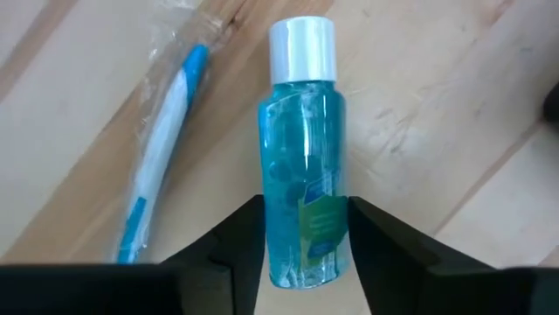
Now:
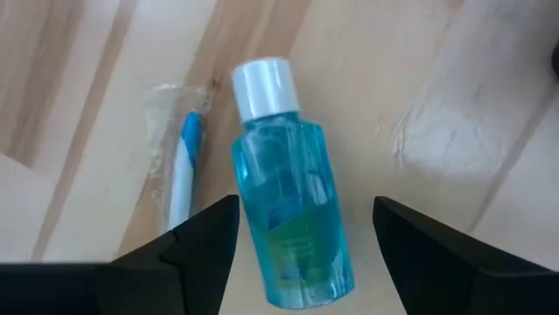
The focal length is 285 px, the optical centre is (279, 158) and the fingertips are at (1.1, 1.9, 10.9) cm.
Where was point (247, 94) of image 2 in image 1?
[288, 53]
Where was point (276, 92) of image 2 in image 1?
[318, 56]
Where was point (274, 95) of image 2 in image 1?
[316, 60]
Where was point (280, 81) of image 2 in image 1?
[325, 46]
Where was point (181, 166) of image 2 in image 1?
[176, 101]
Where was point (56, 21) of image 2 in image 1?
out of view
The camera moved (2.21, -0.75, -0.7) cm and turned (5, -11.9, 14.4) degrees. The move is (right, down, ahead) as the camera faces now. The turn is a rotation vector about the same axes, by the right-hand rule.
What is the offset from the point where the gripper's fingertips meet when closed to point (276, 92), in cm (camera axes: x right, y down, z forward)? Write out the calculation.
In image 1: (318, 56)
Lens distortion: small
With the camera's turn undone = (318, 56) rotated by (-5, 11.9, -14.4) degrees = (354, 66)
Parallax in x = 354 - 276 = 78 px
Pixels from centre = 354 - 279 = 75 px
Depth = (focal length × move right - pixels from centre × move ahead) / parallax = (285 × 2.21 - 75 × (-0.7)) / 78 = (629.85 - (-52.5)) / 78 = 682.35 / 78 = 8.7 cm
Right of the camera = (x - centre x) × depth / focal length = (276 - 279) × 8.7 / 285 = -0.1 cm
Down from the camera = (y - centre y) × depth / focal length = (92 - 158) × 8.7 / 285 = -2.0 cm
From the fingertips = (right, down, depth) - fingertips = (-0.1, -2.0, 8.7) - (1.1, 1.9, 10.9) = (-1.2, -3.9, -2.2) cm
Between the fingers? no
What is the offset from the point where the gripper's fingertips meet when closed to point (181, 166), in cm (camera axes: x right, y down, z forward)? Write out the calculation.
In image 1: (176, 101)
Lens distortion: small
With the camera's turn undone = (176, 101) rotated by (-5, 11.9, -14.4) degrees = (232, 147)
Parallax in x = 232 - 181 = 51 px
Pixels from centre = 232 - 279 = -47 px
Depth = (focal length × move right - pixels from centre × move ahead) / parallax = (285 × 2.21 - (-47) × (-0.7)) / 51 = (629.85 - 32.9) / 51 = 596.95 / 51 = 11.7 cm
Right of the camera = (x - centre x) × depth / focal length = (181 - 279) × 11.7 / 285 = -4.0 cm
Down from the camera = (y - centre y) × depth / focal length = (166 - 158) × 11.7 / 285 = 0.3 cm
From the fingertips = (right, down, depth) - fingertips = (-4.0, 0.3, 11.7) - (1.1, 1.9, 10.9) = (-5.1, -1.6, 0.8) cm
Between the fingers? no
